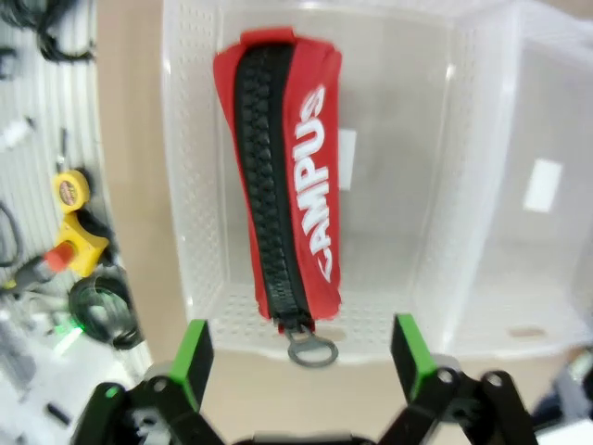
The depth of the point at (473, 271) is 22.5cm.
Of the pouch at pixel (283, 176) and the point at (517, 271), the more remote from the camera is the point at (517, 271).
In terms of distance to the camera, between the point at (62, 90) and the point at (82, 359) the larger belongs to the point at (82, 359).
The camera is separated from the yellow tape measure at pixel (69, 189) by 40.9cm.
